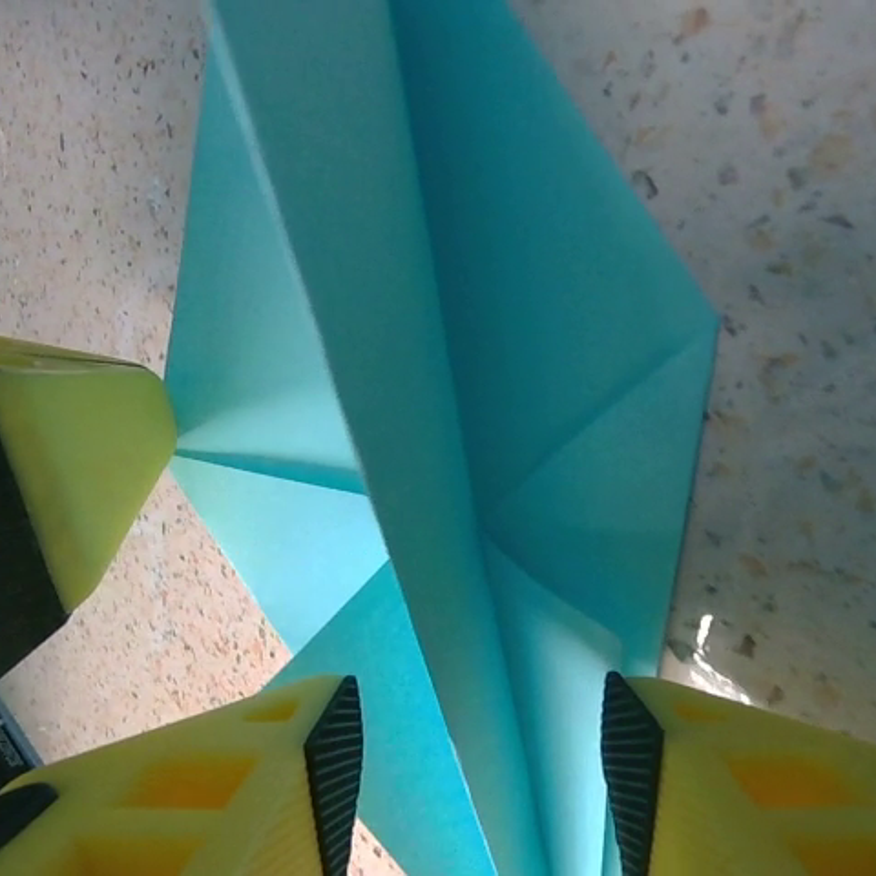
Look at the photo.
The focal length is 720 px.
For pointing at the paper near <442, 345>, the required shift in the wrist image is up.
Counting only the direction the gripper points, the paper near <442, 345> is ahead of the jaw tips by 4 cm.
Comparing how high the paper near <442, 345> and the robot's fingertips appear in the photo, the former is higher.
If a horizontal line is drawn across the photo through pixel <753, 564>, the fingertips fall below it.
